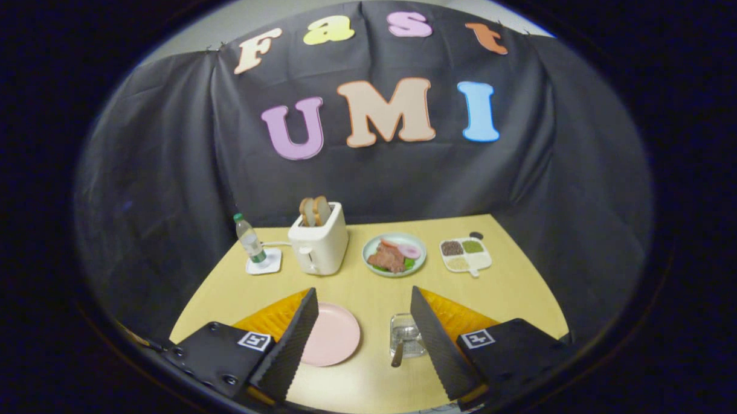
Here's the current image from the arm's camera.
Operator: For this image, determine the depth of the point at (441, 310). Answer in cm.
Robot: Relative to the camera, the point at (441, 310) sits at a depth of 9.8 cm.
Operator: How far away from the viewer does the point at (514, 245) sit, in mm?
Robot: Measured from the camera, the point at (514, 245) is 572 mm away.
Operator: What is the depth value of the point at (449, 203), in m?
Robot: Seen from the camera, the point at (449, 203) lies at a depth of 0.837 m.
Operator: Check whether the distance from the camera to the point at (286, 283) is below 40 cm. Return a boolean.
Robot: false
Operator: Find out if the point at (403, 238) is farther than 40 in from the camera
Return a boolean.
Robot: false
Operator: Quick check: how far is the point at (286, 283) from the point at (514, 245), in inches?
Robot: The distance from the point at (286, 283) to the point at (514, 245) is 31.8 in.
